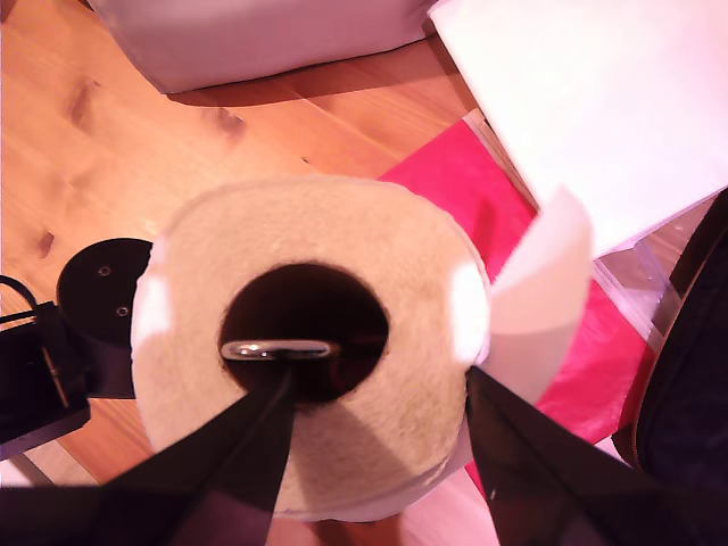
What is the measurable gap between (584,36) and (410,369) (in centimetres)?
29.4

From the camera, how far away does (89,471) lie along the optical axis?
43.9cm

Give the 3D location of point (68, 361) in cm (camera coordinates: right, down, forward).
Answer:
(-14.5, 4.1, 24.9)

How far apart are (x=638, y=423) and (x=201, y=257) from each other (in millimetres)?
308

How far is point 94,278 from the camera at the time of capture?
0.254m

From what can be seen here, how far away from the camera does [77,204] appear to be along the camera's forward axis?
486 millimetres

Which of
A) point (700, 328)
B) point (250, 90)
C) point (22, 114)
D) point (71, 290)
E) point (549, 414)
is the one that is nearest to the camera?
point (71, 290)

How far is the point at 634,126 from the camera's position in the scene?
31.9cm

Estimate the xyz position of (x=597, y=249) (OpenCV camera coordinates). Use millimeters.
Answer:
(147, -17, 336)

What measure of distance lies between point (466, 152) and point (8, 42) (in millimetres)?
496

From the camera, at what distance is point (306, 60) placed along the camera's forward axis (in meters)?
0.446

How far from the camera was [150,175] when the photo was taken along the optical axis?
1.561 ft

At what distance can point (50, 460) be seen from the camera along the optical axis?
1.470 feet

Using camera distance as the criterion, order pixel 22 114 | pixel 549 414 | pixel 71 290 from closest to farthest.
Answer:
pixel 71 290 < pixel 549 414 < pixel 22 114

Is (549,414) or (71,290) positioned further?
(549,414)

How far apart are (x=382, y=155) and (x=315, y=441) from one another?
0.335 m

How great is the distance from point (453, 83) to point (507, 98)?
0.271 feet

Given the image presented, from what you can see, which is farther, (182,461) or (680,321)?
(680,321)

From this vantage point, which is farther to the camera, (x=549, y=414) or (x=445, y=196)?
(x=445, y=196)

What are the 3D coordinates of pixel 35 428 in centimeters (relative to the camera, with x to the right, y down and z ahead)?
(-16.5, 7.5, 25.4)

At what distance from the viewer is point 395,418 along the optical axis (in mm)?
136

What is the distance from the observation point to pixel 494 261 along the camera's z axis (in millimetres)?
398

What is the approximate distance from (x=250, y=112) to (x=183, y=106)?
2.67 inches
